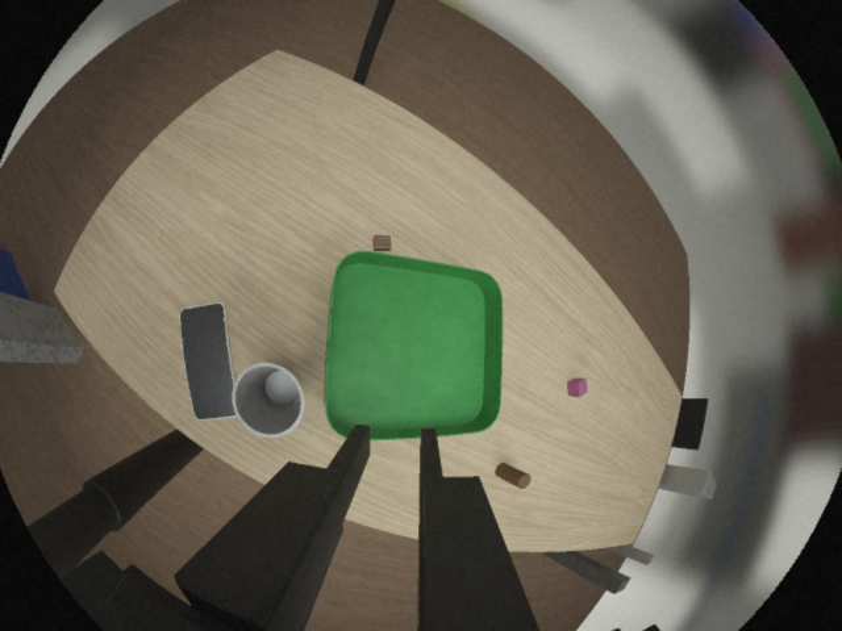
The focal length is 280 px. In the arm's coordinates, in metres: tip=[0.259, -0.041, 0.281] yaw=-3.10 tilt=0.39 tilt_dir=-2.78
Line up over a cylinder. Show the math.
Cylinder: at (513, 475)
Going straight down, the gripper lands at: (349, 392)
Gap right in the picture ≈ 0.233 m
Gap up in the picture ≈ -0.129 m
Picture right, in the arm's axes = (cos(yaw), sin(yaw)) = (cos(-3.10), sin(-3.10)) = (-0.999, -0.042)
Picture up, in the arm's axes = (-sin(yaw), cos(yaw)) = (0.042, -0.999)
Move = gap right × picture right + gap up × picture up = 0.233 × (-0.999, -0.042) + (-0.129) × (0.042, -0.999) = (-0.238, 0.119) m
Target = tip + move = (0.259, -0.041) + (-0.238, 0.119) = (0.021, 0.078) m
Distance to move = √((-0.238)² + 0.119²) = 0.266 m
Lined up to begin with (within 0.02 m)? 0.266 ≥ 0.02, so no
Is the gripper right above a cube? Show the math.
Cube: at (576, 387)
Going straight down, the gripper lands at: (349, 392)
Gap right in the picture ≈ 0.397 m
Gap up in the picture ≈ -0.004 m
Picture right, in the arm's axes = (cos(yaw), sin(yaw)) = (cos(-3.10), sin(-3.10)) = (-0.999, -0.042)
Picture up, in the arm's axes = (-sin(yaw), cos(yaw)) = (0.042, -0.999)
Move = gap right × picture right + gap up × picture up = 0.397 × (-0.999, -0.042) + (-0.004) × (0.042, -0.999) = (-0.397, -0.013) m
Target = tip + move = (0.259, -0.041) + (-0.397, -0.013) = (-0.138, -0.054) m
Distance to move = √((-0.397)² + (-0.013)²) = 0.397 m
Lined up (within 0.02 m)? 0.397 ≥ 0.02, so no
